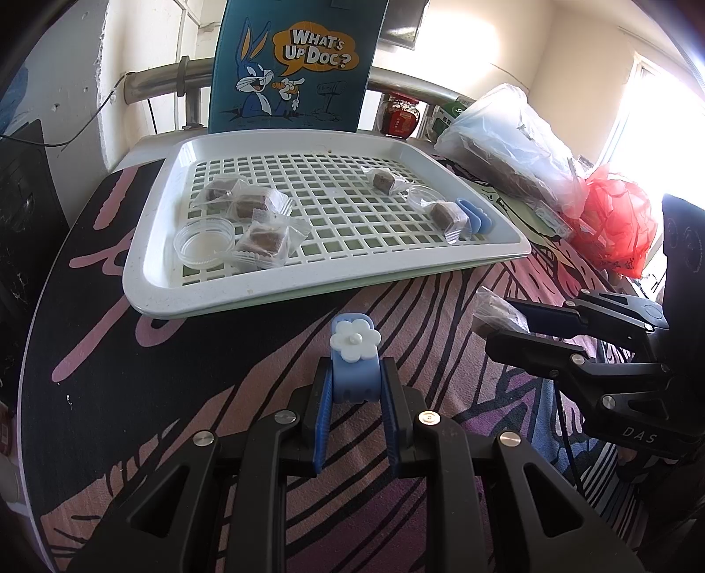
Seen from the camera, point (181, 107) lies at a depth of 66 cm.
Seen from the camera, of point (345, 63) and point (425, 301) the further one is point (345, 63).
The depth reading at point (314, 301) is 16 cm.
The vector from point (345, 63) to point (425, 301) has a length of 41 cm.
